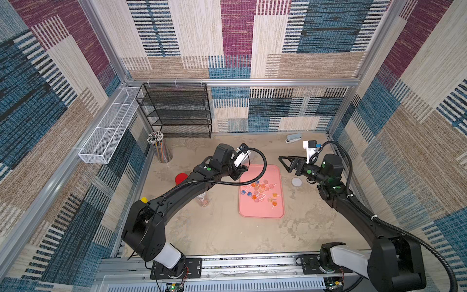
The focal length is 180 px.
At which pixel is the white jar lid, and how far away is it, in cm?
(295, 181), 100.5 cm
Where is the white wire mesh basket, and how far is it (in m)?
(124, 104), 0.894 m
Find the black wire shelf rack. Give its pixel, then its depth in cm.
(176, 110), 112.5 cm
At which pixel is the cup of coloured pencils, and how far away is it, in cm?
(157, 138), 95.9 cm
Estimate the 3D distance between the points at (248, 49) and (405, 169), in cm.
82.6
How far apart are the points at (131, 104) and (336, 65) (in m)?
1.004
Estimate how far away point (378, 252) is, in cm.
42.1
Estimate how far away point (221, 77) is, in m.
0.966
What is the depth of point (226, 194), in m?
0.964
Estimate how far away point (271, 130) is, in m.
1.268
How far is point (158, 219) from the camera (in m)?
0.431
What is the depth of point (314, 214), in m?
0.892
